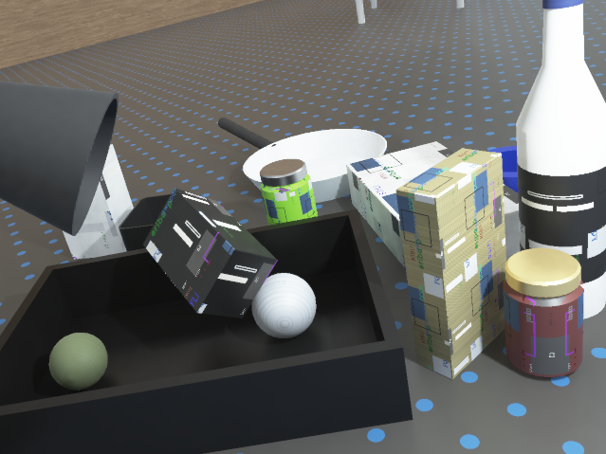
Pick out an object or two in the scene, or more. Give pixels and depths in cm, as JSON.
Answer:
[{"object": "pan", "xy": [316, 153], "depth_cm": 108.7}, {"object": "bottle", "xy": [566, 148], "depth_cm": 50.2}, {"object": "ball", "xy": [78, 361], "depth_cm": 57.8}]

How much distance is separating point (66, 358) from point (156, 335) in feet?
0.372

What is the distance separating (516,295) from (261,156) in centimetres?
63.3

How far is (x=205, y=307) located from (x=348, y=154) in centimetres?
56.5

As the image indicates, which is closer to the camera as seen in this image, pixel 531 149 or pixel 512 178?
pixel 531 149

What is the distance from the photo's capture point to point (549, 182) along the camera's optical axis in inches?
20.56

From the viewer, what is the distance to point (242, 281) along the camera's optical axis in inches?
22.87

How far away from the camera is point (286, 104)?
147.4 centimetres

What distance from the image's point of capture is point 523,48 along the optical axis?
5.044 ft

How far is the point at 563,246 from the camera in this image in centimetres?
54.5

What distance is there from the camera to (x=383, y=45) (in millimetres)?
1901

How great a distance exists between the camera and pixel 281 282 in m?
0.598

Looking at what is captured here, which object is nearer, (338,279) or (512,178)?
(338,279)

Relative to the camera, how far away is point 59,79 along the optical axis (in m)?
2.578

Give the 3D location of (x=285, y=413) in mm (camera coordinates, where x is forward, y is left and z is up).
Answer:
(493, 14, -152)

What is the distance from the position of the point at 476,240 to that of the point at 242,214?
485mm

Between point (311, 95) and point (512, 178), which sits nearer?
point (512, 178)

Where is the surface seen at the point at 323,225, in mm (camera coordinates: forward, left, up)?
(696, -24, 2)
